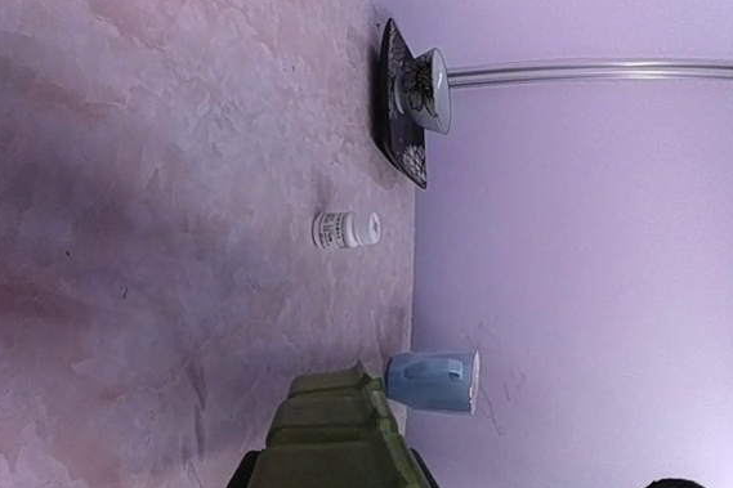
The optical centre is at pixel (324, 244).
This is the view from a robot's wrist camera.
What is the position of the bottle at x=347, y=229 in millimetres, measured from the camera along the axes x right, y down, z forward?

(18, -12, 364)

